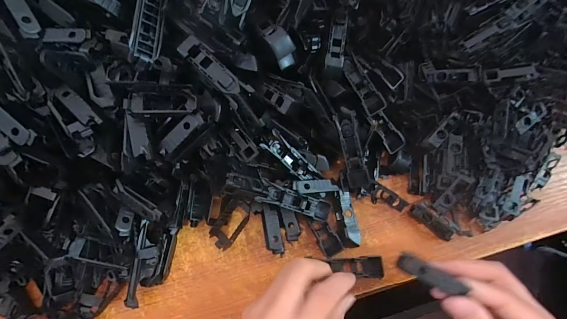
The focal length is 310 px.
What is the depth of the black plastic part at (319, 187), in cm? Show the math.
Edge pixels: (292, 188), (337, 185)
True span ≈ 3.9 cm
Span in the image = √((337 − 292)² + (188 − 185)²) = 45 px
Distance from the camera = focal length × true span ÷ span in the image = 310 × 3.9 ÷ 45 = 26.9 cm
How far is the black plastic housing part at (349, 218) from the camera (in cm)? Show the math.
Edge pixels: (340, 189), (356, 246)
True span ≈ 5.5 cm
Span in the image = √((356 − 340)² + (246 − 189)²) = 59 px
Distance from the camera = focal length × true span ÷ span in the image = 310 × 5.5 ÷ 59 = 28.9 cm
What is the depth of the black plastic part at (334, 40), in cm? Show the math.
Edge pixels: (338, 19), (333, 67)
True span ≈ 4.3 cm
Span in the image = √((338 − 333)² + (67 − 19)²) = 48 px
Distance from the camera = focal length × true span ÷ span in the image = 310 × 4.3 ÷ 48 = 27.8 cm
